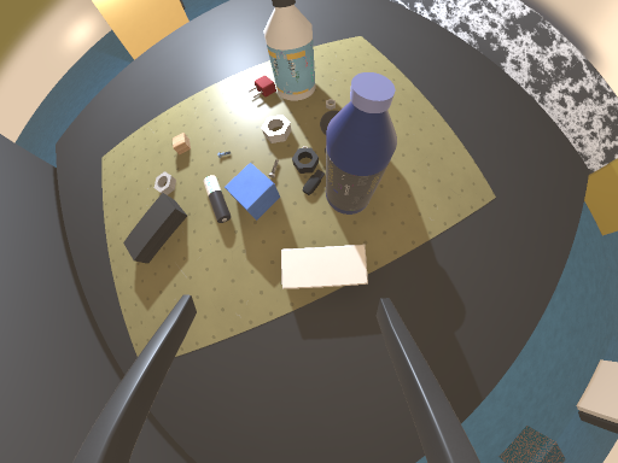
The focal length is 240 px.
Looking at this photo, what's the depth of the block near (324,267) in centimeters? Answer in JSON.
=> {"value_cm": 27.7}
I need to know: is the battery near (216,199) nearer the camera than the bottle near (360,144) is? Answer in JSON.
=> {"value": false}
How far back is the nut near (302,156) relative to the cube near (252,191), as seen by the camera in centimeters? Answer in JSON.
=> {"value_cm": 5.1}
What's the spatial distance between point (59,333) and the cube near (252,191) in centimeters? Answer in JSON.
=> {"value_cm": 47.2}
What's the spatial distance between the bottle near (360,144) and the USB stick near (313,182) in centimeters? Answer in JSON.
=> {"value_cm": 15.5}
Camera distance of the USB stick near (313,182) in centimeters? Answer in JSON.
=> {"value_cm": 32.5}
